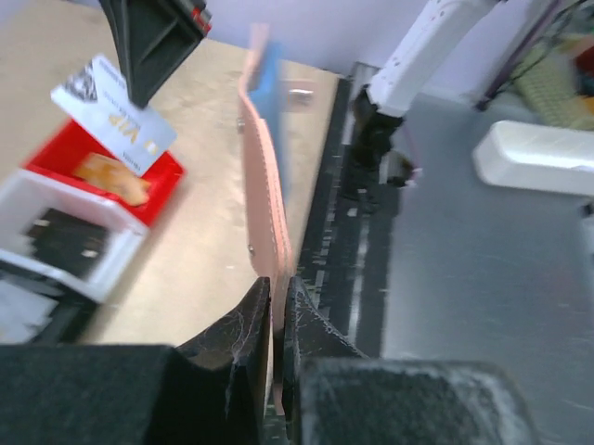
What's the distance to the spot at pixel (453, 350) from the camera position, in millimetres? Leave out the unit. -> 538
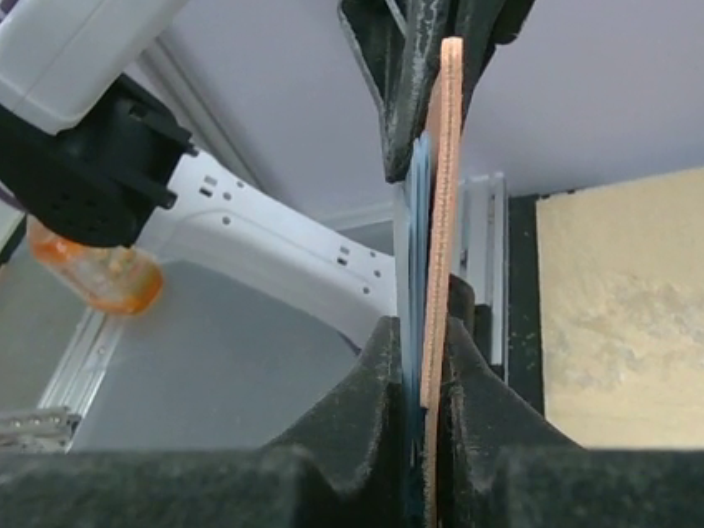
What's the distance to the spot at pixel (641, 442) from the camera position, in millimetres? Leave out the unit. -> 503
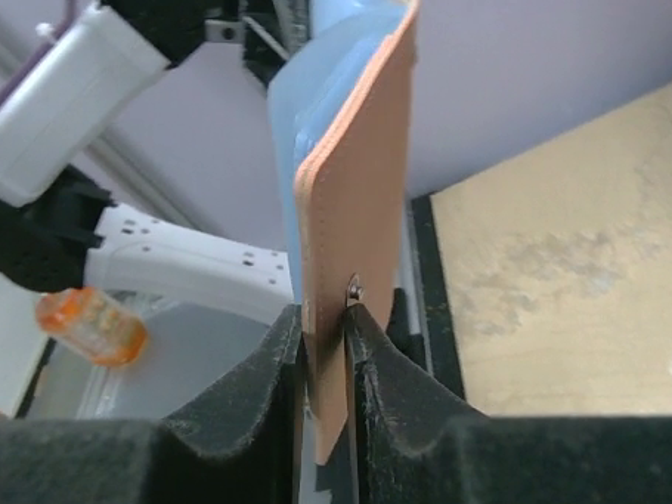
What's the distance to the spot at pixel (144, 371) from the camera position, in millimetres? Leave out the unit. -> 878
